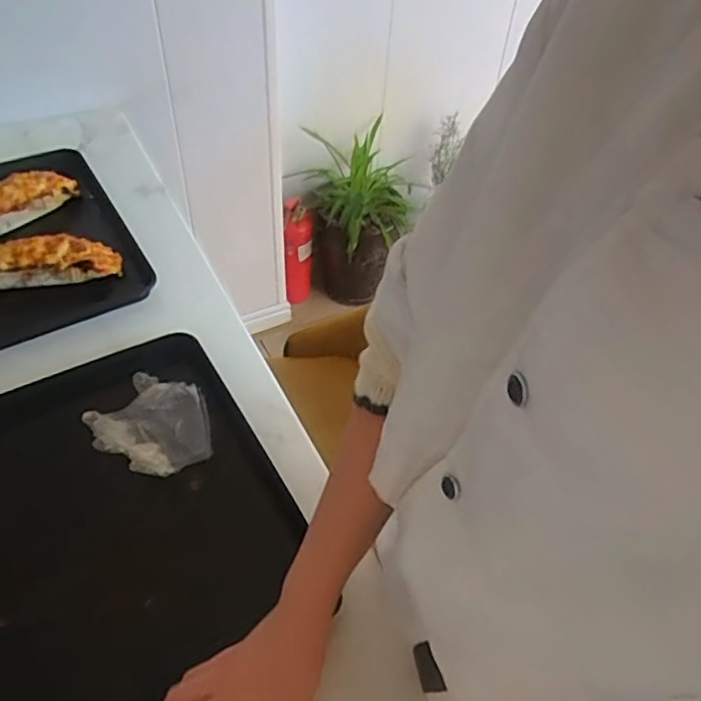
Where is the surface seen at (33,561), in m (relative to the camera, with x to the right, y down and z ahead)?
(-0.312, 0.207, 0.613)

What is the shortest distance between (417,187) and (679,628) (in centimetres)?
163.9

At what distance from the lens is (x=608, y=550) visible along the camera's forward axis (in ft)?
0.787

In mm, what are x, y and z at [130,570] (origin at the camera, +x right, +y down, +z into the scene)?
(-219, 219, 620)

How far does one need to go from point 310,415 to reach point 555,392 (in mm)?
893

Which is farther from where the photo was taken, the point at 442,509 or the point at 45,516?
the point at 45,516

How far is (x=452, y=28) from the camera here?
5.404 feet

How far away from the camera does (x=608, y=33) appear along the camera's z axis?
0.714 feet

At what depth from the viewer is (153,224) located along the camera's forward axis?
1.353 m

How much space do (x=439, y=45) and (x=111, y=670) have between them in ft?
5.238

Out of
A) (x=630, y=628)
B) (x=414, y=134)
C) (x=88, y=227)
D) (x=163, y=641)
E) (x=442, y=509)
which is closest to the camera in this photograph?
(x=630, y=628)

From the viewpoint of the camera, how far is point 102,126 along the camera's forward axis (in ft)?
4.023

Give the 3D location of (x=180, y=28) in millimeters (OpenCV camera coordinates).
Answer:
(-285, -539, 1046)

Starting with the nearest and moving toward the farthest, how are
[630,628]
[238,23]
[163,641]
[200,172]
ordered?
[630,628] → [163,641] → [238,23] → [200,172]

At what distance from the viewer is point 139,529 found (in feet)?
2.081

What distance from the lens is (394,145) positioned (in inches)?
66.82

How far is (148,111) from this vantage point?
4.137 feet

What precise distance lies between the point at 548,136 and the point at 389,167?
4.968 feet

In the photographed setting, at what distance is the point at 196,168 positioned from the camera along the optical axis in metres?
1.331

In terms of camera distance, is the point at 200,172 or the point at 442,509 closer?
the point at 442,509

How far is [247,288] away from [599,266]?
153.5cm

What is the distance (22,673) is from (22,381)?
319 mm

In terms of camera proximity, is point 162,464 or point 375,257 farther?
point 375,257
